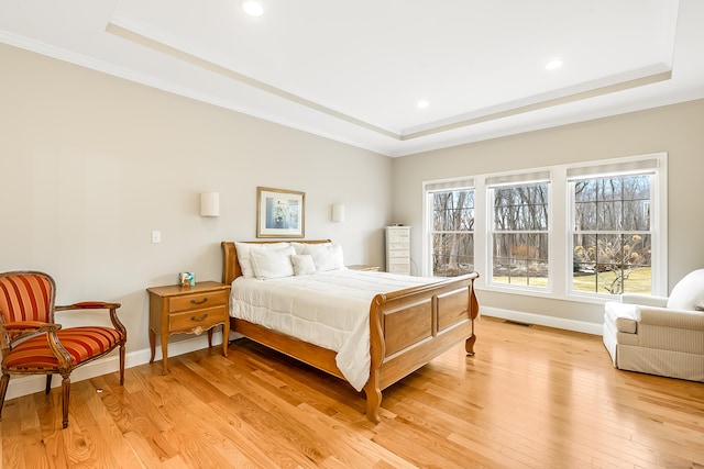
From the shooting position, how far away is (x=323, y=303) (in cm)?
260

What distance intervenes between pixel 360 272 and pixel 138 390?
7.94ft

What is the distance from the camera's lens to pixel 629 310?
3232 millimetres

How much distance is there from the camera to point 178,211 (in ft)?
11.2

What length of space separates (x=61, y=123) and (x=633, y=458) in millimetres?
4568

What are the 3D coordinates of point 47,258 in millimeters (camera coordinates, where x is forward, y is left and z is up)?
(2689, 2431, -193)

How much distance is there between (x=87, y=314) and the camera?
2.88 m

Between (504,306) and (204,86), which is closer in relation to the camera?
(204,86)

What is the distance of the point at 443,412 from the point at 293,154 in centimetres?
342

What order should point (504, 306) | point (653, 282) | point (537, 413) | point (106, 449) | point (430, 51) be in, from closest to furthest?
point (106, 449) → point (537, 413) → point (430, 51) → point (653, 282) → point (504, 306)

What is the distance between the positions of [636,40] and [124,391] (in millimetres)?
4947

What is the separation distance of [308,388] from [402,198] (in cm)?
398

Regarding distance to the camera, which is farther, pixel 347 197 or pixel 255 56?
pixel 347 197

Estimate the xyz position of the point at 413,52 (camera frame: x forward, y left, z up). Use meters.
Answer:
(2.94, -0.53, 1.59)

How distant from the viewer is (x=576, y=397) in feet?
8.43

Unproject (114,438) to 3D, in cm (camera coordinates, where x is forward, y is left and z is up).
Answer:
(205, 144, -124)

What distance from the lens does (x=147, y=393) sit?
2609 mm

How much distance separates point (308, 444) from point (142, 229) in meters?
2.45

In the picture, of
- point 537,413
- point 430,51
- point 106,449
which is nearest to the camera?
point 106,449

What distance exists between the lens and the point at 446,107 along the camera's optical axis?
4207 millimetres

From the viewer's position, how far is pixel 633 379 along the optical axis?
9.41 feet

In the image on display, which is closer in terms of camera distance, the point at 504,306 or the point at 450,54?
the point at 450,54

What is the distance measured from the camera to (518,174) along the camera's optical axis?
4.66 metres
